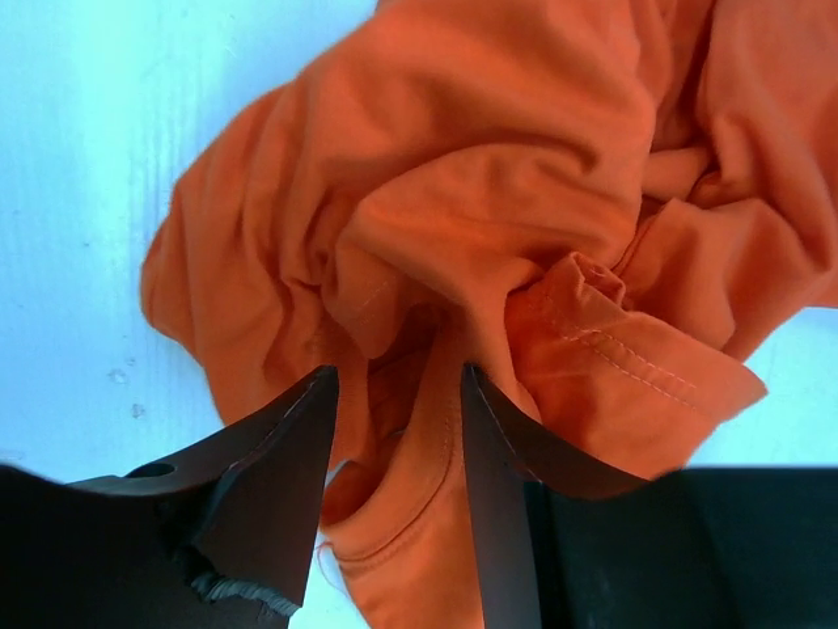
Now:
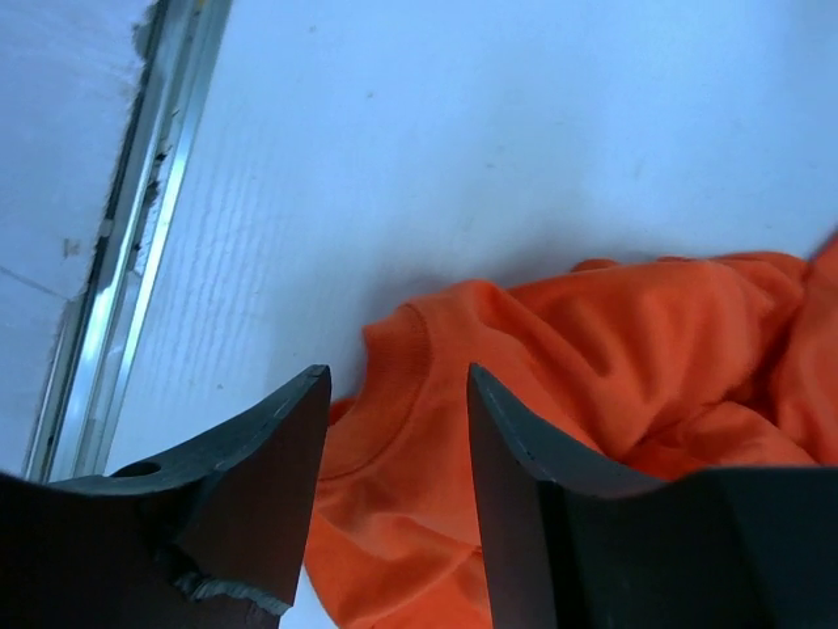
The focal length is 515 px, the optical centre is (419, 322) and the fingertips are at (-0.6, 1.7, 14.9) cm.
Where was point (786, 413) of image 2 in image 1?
[723, 136]
